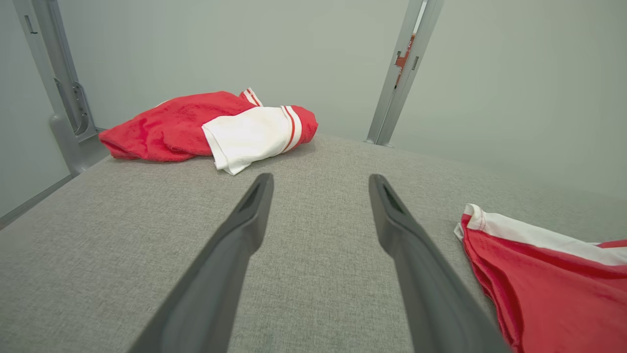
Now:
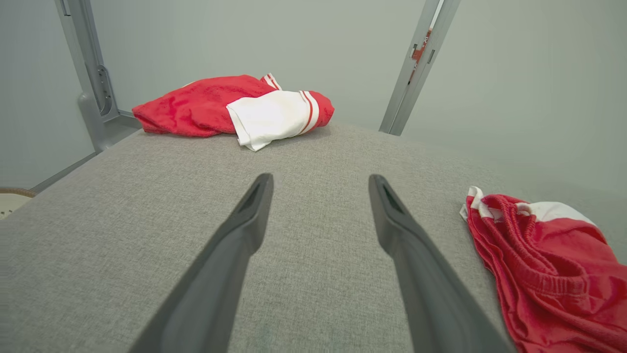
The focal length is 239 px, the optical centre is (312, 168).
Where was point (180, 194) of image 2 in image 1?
[148, 231]
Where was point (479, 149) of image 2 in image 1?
[467, 153]
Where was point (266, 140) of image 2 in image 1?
[245, 162]
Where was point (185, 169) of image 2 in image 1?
[156, 200]
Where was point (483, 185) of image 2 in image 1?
[475, 197]
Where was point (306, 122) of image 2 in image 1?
[289, 140]
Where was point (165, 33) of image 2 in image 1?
[142, 47]
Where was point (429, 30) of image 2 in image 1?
[412, 35]
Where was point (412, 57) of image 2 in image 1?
[396, 64]
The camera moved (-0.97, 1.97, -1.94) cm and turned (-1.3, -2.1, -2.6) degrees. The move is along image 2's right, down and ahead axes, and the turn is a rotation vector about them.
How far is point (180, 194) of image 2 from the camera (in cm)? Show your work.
Same point in image 1: (148, 231)
Lens distortion: small
Without the rotation = (148, 231) rotated by (1.3, 2.1, 2.6) degrees = (159, 217)
Disparity in y = 217 - 194 = 23 px
Pixels from centre = 217 - 168 = 49 px
Depth = (focal length * move down - pixels from centre * move ahead) / disparity = (239 * 1.97 - 49 * (-1.94)) / 23 = (470.83 - (-95.06)) / 23 = 565.89 / 23 = 24.6 cm
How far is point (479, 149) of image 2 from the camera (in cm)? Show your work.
Same point in image 1: (467, 153)
Lens distortion: small
Without the rotation = (467, 153) rotated by (1.3, 2.1, 2.6) degrees = (481, 155)
Disparity in y = 155 - 149 = 6 px, too small to triangulate
Depth by eye: about 74.2 cm
